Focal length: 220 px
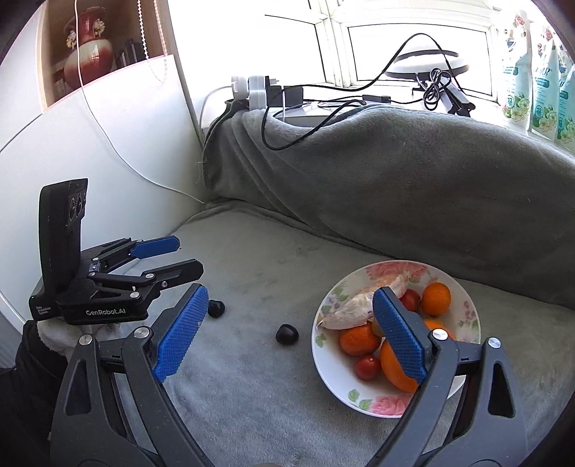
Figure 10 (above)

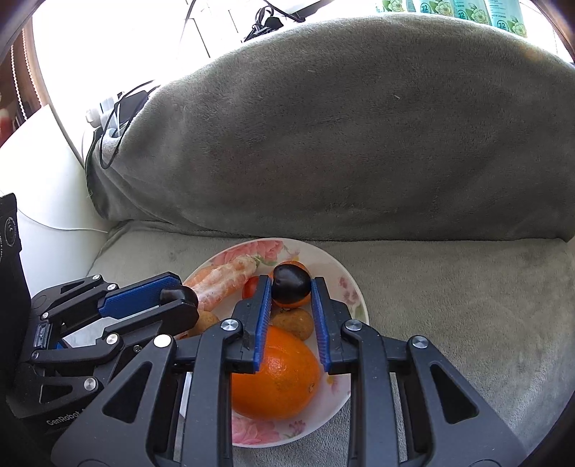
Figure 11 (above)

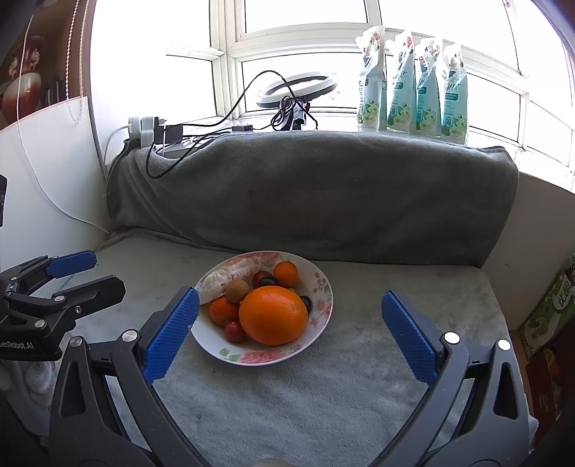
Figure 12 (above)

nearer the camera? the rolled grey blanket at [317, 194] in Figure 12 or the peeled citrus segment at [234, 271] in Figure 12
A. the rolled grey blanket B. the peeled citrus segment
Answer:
B. the peeled citrus segment
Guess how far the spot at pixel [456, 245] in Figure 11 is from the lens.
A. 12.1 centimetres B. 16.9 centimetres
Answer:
B. 16.9 centimetres
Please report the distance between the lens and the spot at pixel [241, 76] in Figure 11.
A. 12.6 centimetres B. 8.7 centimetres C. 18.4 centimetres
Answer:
A. 12.6 centimetres
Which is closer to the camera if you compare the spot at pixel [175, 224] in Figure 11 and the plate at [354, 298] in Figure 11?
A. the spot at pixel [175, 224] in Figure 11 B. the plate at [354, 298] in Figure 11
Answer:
B. the plate at [354, 298] in Figure 11
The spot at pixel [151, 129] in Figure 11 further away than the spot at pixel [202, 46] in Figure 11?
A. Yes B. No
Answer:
B. No
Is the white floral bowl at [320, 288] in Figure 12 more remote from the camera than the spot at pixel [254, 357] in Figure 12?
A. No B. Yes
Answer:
B. Yes
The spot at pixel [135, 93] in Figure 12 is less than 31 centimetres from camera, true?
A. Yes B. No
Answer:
B. No
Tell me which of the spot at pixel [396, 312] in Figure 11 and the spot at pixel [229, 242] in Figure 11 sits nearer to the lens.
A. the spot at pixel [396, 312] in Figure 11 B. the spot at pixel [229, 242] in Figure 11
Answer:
A. the spot at pixel [396, 312] in Figure 11
